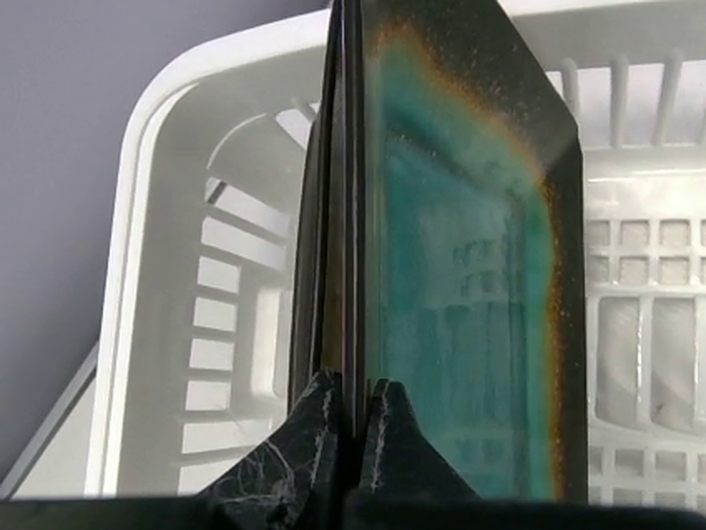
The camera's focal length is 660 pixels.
In camera coordinates, the surface at (x=444, y=15) has a depth of eighteen centimetres.
In this photo, of the surface at (x=259, y=303) and the surface at (x=181, y=98), the one closer to the camera is the surface at (x=181, y=98).
The additional distance from the camera to the surface at (x=688, y=58), beyond the surface at (x=462, y=524), is twenty-one centimetres.
Measured from the camera, the closer of the surface at (x=110, y=261) and the surface at (x=389, y=88) is the surface at (x=389, y=88).
The surface at (x=259, y=303) lies at a distance from the surface at (x=688, y=58) of about twenty-three centimetres.
